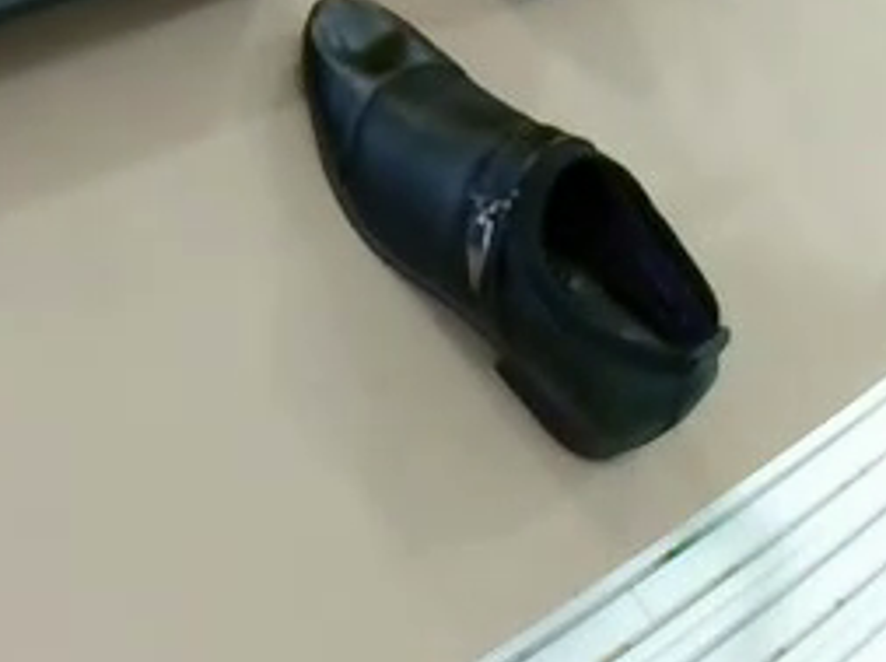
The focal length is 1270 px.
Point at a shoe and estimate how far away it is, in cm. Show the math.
Pixel: (530, 232)
Endpoints: (422, 286), (575, 136)
Size in pixels = sqrt((575 - 422)**2 + (286 - 136)**2) = 214 px
Physical size ~ 10.0 cm
Distance from the camera = focal length * physical size / size in pixels = 1270 * 10.0 / 214 = 59.3 cm
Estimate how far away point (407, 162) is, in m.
0.576
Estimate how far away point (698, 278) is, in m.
0.544
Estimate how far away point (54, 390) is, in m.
0.558
